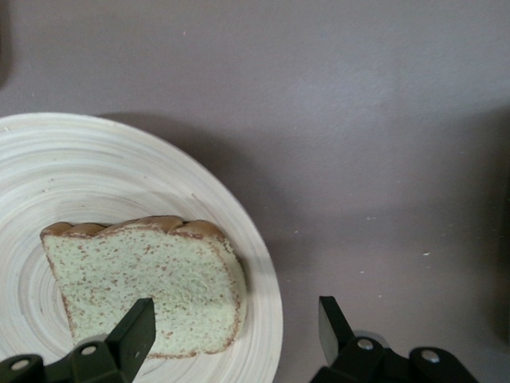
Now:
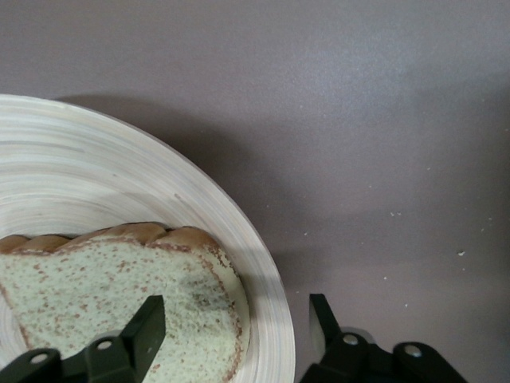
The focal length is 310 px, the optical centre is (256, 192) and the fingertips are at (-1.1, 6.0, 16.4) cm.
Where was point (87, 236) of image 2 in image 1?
[120, 224]
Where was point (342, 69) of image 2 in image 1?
[329, 99]
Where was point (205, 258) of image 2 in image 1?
[214, 244]
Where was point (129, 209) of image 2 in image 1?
[154, 204]
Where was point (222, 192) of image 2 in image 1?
[229, 194]
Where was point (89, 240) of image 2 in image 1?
[123, 227]
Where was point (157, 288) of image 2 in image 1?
[174, 268]
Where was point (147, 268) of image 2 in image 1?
[167, 251]
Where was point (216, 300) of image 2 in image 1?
[220, 279]
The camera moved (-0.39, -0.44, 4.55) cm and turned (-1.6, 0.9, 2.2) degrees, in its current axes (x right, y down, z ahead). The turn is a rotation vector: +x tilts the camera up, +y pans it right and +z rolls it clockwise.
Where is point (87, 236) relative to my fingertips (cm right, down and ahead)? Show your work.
Match in image 1: (120, 224)
Lens distortion: small
With the camera's turn undone = (120, 224) rotated by (1.6, -0.9, -2.2) degrees = (116, 221)
Disparity in x = 116 - 87 = 29 px
Pixels from centre = 116 - 256 = -140 px
Depth = (focal length · move right - pixels from centre · move ahead) / disparity = (310 · (-0.39) - (-140) · 4.55) / 29 = (-120.9 - (-637)) / 29 = 516.1 / 29 = 17.8 cm
Right of the camera ≈ -9.9 cm
Down from the camera ≈ 2.5 cm
From the fingertips = (right, down, depth) - fingertips = (-9.9, 2.5, 17.8) - (-1.1, 6.0, 16.4) = (-8.8, -3.5, 1.4) cm
Would the fingertips close on that exact spot? no
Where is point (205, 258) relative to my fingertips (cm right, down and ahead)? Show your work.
Match in image 1: (214, 244)
Lens distortion: small
With the camera's turn undone = (214, 244) rotated by (1.6, -0.9, -2.2) degrees = (211, 237)
Disparity in y = 237 - 258 = -21 px
Pixels from centre = 237 - 192 = 45 px
Depth = (focal length · move down - pixels from centre · move ahead) / disparity = (310 · (-0.44) - 45 · 4.55) / (-21) = (-136.4 - 204.75) / (-21) = -341.15 / (-21) = 16.2 cm
Right of the camera = (x - centre x) · depth / focal length = (205 - 256) · 16.2 / 310 = -2.7 cm
Down from the camera = (y - centre y) · depth / focal length = (258 - 192) · 16.2 / 310 = 3.4 cm
From the fingertips = (right, down, depth) - fingertips = (-2.7, 3.4, 16.2) - (-1.1, 6.0, 16.4) = (-1.6, -2.6, -0.2) cm
Would the fingertips close on that exact spot? no
